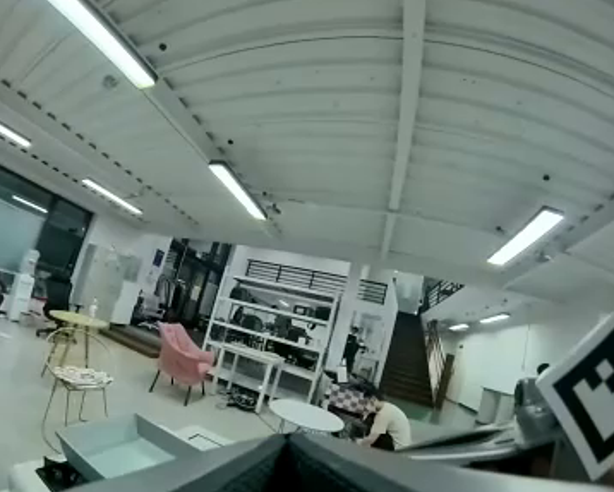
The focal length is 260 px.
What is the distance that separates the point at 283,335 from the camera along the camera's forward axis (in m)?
3.814

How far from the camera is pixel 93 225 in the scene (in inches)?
166.43

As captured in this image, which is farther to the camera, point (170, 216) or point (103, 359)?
point (170, 216)

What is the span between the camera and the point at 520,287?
3.693m

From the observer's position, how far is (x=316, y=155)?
8.729ft

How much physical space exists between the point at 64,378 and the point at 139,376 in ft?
6.787

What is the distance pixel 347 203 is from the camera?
3355 mm

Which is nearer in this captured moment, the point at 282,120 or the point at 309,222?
the point at 282,120

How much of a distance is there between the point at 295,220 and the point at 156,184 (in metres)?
2.336

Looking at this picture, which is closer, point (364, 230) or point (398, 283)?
point (364, 230)

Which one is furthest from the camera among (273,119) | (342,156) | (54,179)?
(54,179)

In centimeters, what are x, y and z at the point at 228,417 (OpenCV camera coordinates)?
(-86.5, 190.6, 239.2)

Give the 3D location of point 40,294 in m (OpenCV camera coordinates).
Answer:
(-4.998, 0.604, 3.400)

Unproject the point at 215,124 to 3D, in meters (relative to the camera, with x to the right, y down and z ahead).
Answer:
(-0.876, -1.247, 2.482)

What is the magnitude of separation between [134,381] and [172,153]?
293.3cm

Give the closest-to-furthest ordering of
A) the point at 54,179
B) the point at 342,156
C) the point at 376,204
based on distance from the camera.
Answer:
the point at 342,156 < the point at 376,204 < the point at 54,179

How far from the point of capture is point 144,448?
0.933 ft

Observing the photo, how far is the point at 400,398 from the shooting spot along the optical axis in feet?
14.036

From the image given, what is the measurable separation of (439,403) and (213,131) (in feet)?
19.434

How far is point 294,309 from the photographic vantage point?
4029mm

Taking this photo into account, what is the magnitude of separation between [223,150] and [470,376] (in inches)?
243.67

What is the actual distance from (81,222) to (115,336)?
2532 millimetres

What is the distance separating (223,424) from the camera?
2169 mm
